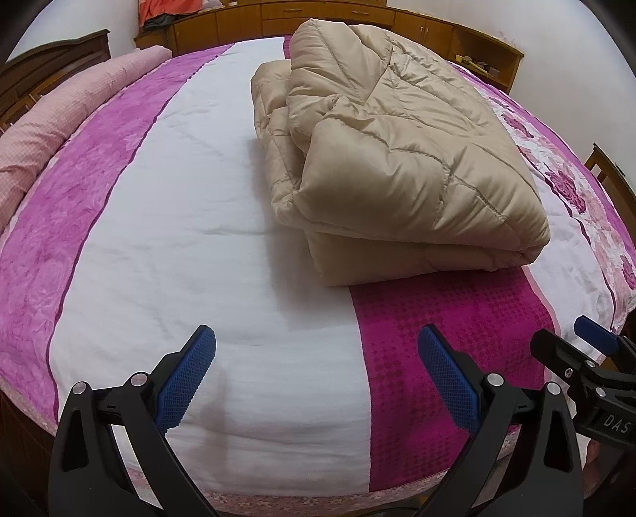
depth from camera for pixel (x=400, y=220)
0.105 m
What's the depth of pixel (x=188, y=452) in this frame?
0.101 m
Is it pixel (x=430, y=302) or pixel (x=289, y=460) that's farther from the camera?
Pixel (x=430, y=302)
